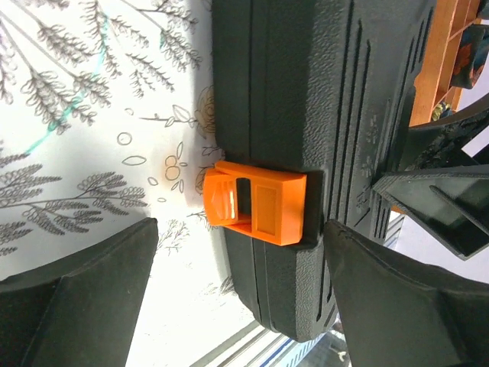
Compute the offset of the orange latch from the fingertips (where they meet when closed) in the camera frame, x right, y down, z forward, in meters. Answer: (0.018, -0.003, -0.009)
